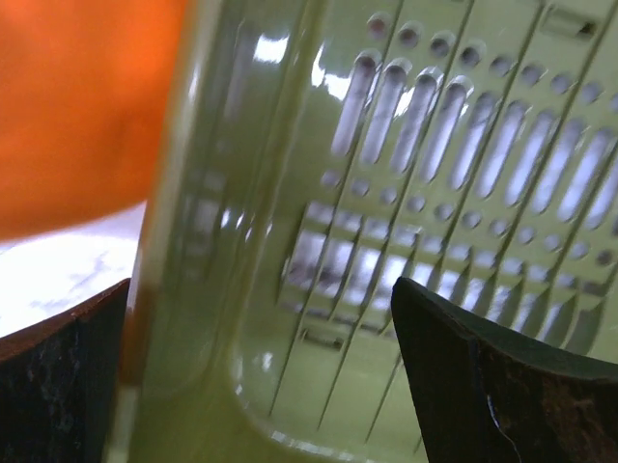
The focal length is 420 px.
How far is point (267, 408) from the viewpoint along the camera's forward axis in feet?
0.870

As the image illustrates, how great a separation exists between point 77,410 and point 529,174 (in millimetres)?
230

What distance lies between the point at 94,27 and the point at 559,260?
28.3 centimetres

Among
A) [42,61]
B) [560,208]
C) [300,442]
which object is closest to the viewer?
[42,61]

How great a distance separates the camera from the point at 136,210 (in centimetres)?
25.1

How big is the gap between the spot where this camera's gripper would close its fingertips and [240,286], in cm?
10.0

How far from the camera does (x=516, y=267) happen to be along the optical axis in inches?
9.60

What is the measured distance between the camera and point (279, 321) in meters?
0.255

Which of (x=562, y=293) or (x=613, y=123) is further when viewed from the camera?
(x=562, y=293)

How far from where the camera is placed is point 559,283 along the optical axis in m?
0.246

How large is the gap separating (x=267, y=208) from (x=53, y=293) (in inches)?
6.23

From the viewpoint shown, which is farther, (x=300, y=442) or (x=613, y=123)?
(x=300, y=442)

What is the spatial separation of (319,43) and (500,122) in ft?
0.334

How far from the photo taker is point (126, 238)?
10.02 inches

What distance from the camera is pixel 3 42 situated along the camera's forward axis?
8.07 inches

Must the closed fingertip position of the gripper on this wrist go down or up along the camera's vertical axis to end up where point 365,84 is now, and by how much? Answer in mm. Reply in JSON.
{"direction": "up", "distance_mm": 94}

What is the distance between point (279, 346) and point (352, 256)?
0.245ft

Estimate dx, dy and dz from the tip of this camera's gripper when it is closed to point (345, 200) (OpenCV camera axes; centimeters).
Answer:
(3.4, -3.7, 8.3)

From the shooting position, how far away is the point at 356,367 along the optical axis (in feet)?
0.857

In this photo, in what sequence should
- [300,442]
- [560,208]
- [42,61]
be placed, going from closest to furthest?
[42,61] → [560,208] → [300,442]

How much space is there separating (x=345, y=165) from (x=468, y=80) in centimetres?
7.4

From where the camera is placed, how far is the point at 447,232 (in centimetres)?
23.7

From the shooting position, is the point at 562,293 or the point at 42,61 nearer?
the point at 42,61

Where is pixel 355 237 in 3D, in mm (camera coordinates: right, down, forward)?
(26, 4, 239)

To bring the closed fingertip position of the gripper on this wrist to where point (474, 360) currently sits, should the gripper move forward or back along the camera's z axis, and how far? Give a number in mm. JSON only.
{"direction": "back", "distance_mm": 61}

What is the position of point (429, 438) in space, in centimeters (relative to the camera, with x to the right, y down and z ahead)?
(3.3, 5.7, 11.6)

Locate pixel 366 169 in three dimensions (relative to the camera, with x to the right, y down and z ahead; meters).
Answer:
(0.030, -0.033, 0.226)
